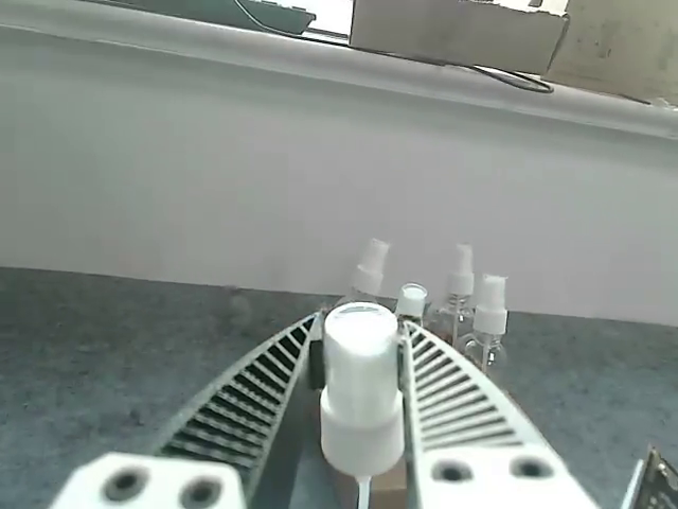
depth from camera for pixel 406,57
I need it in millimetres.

396mm

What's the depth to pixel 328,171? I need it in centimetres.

48.8cm

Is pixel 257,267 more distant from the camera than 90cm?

no

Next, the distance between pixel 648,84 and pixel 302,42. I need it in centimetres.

31.3cm

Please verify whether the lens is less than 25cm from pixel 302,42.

no

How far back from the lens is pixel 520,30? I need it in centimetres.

38.2cm

